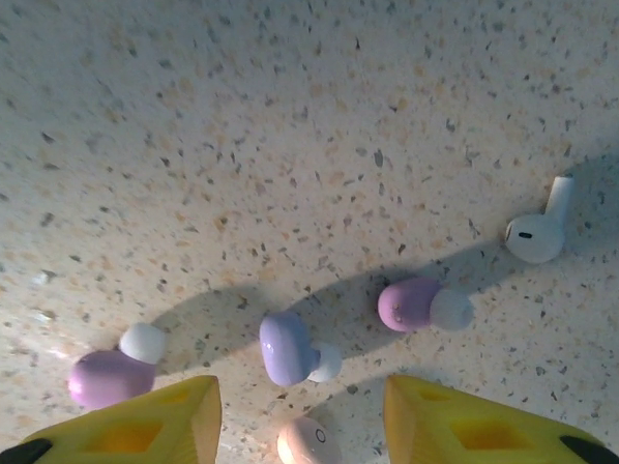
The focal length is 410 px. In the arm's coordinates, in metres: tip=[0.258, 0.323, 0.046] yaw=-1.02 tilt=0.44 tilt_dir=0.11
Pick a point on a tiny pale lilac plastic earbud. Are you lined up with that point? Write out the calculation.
Tiny pale lilac plastic earbud: at (293, 360)
Going straight down, the gripper lands at: (288, 367)
Error right in the image ≈ 0.002 m
Error up in the image ≈ 0.003 m
Image right, in the arm's axes = (cos(yaw), sin(yaw)) = (cos(-1.02), sin(-1.02)) = (0.523, -0.852)
Image up, in the arm's axes = (-sin(yaw), cos(yaw)) = (0.852, 0.523)
Move = error right × image right + error up × image up = 0.002 × (0.523, -0.852) + 0.003 × (0.852, 0.523) = (0.004, 0.000) m
Target = tip + move = (0.258, 0.323) + (0.004, 0.000) = (0.262, 0.323) m
Length of the move = √(0.004² + 0.000²) = 0.004 m
Lined up (within 0.02 m)? 0.004 < 0.02, so yes
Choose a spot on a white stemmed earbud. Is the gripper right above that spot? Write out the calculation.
White stemmed earbud: at (535, 236)
Going straight down, the gripper lands at: (288, 367)
Error right in the image ≈ 0.080 m
Error up in the image ≈ 0.035 m
Image right, in the arm's axes = (cos(yaw), sin(yaw)) = (cos(-1.02), sin(-1.02)) = (0.523, -0.852)
Image up, in the arm's axes = (-sin(yaw), cos(yaw)) = (0.852, 0.523)
Move = error right × image right + error up × image up = 0.080 × (0.523, -0.852) + 0.035 × (0.852, 0.523) = (0.072, -0.050) m
Target = tip + move = (0.258, 0.323) + (0.072, -0.050) = (0.330, 0.273) m
Length of the move = √(0.072² + (-0.050)²) = 0.088 m
Lined up (within 0.02 m)? 0.088 ≥ 0.02, so no
